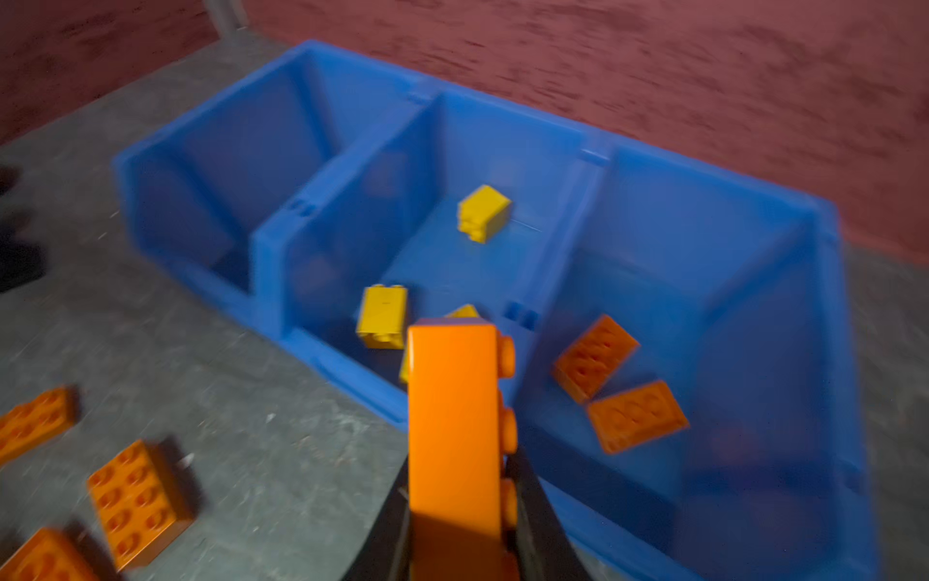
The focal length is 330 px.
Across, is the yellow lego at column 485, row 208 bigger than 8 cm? Nope.
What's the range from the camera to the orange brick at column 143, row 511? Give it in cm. 20.4
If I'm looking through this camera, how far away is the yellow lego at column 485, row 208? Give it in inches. 12.6
